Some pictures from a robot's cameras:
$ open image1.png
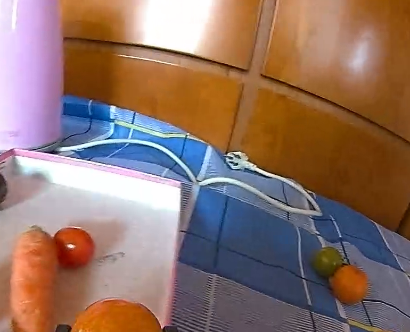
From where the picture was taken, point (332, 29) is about 0.50 m away.
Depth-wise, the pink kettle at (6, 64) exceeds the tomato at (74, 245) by 0.12 m.
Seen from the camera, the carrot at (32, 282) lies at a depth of 0.15 m.
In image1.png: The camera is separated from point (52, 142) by 0.39 m.
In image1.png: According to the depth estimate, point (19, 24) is 0.31 m from the camera.
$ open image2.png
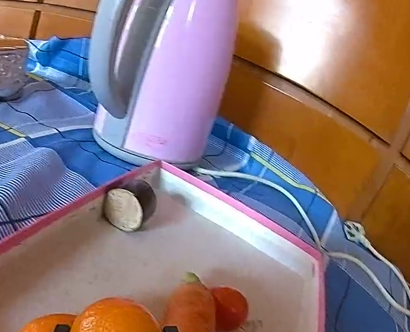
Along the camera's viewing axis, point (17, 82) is 0.44 m out.
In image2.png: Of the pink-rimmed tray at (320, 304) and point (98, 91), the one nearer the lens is the pink-rimmed tray at (320, 304).
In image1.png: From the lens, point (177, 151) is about 0.52 m away.
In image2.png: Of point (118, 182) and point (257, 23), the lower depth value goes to point (118, 182).
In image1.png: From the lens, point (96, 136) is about 0.50 m away.
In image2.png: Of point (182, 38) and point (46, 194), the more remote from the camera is point (182, 38).
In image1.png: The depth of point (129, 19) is 0.51 m.
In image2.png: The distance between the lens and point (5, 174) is 0.25 m.
